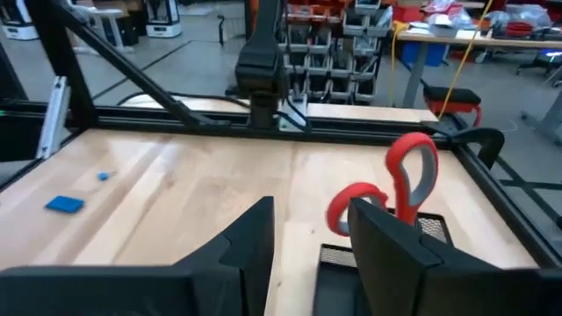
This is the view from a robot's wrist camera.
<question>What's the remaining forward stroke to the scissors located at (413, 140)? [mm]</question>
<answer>Around 59 millimeters.</answer>
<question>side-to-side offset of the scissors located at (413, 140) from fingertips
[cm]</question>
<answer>Right: 6.3 centimeters.</answer>
